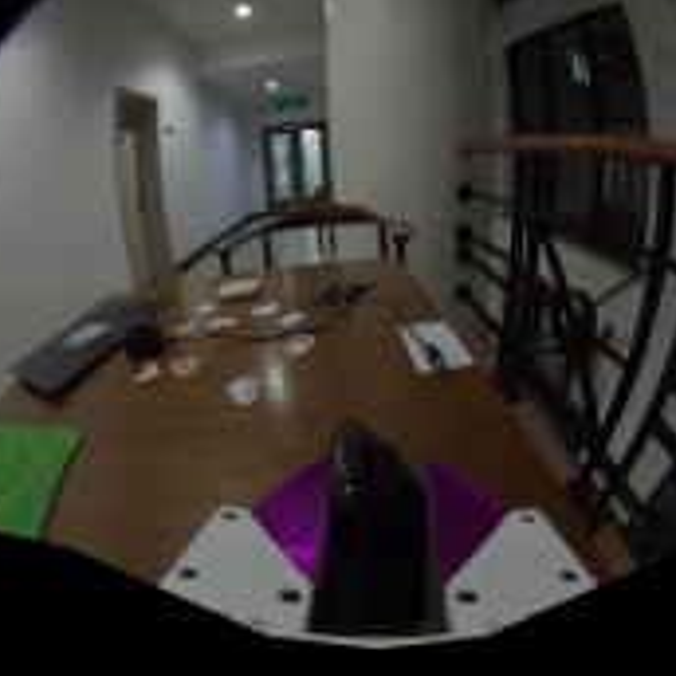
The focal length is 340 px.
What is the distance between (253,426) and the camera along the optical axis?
0.28 metres

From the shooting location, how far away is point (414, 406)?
27.9 centimetres

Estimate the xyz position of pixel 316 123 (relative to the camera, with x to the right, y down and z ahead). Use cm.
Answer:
(-52.6, -408.1, 566.5)

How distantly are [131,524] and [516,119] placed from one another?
17.707 feet

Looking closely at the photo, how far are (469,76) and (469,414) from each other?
1.53m

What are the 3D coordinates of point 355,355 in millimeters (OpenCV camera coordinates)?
(18, 18, 362)

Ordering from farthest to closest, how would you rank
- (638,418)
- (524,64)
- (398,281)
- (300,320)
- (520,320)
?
(524,64), (638,418), (520,320), (398,281), (300,320)

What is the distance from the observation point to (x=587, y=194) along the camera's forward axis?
3.05 m

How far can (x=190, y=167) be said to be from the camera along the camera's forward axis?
145.73 inches

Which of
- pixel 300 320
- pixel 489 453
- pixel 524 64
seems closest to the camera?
pixel 489 453

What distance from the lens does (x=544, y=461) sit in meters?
0.20

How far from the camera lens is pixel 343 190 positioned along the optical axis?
1591mm

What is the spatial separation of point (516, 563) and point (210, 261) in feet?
14.57

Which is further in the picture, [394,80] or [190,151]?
[190,151]

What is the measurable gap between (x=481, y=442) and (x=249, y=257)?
4.08 metres

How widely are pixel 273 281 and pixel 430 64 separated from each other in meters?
1.22

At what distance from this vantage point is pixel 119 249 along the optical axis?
242.5 centimetres

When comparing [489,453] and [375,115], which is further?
[375,115]

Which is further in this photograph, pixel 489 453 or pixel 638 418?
pixel 638 418

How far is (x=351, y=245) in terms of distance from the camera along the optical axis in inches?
69.96

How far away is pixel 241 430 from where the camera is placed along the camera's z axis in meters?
0.27

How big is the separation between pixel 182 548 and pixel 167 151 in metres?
3.99

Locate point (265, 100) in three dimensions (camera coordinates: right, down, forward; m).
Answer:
(-1.539, -4.514, 5.318)
